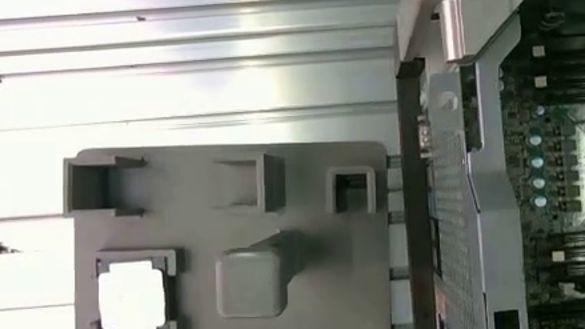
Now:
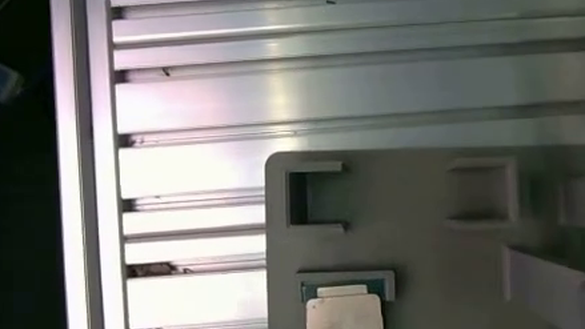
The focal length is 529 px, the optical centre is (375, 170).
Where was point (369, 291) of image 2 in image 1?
[153, 266]
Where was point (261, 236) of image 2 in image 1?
[72, 220]
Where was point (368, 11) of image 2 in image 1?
[170, 27]
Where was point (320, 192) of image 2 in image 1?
[118, 182]
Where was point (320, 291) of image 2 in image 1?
[111, 266]
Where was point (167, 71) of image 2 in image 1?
out of view
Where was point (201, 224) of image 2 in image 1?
[24, 210]
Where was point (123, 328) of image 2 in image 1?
out of view
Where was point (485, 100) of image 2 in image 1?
[269, 103]
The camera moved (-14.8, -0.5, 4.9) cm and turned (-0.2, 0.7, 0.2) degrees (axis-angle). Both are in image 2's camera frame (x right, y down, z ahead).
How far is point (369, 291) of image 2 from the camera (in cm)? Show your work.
In image 1: (153, 266)
Lens distortion: small
Corrected for the turn = (153, 266) rotated by (0.2, -0.7, -0.2) degrees = (146, 265)
Disparity in x = 146 - 369 = -223 px
Pixels from centre = 146 - 375 = -229 px
Depth = (focal length * move right - pixels from centre * move ahead) / disparity = (529 * (-14.8) - (-229) * 4.9) / (-223) = (-7829.2 - (-1122.1)) / (-223) = -6707.1 / (-223) = 30.1 cm
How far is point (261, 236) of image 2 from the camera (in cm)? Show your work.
In image 1: (72, 220)
Lens distortion: small
Corrected for the turn = (72, 220) rotated by (0.2, -0.7, -0.2) degrees = (64, 220)
Disparity in x = 64 - 261 = -197 px
Pixels from centre = 64 - 375 = -311 px
Depth = (focal length * move right - pixels from centre * move ahead) / disparity = (529 * (-14.8) - (-311) * 4.9) / (-197) = (-7829.2 - (-1523.9)) / (-197) = -6305.3 / (-197) = 32.0 cm
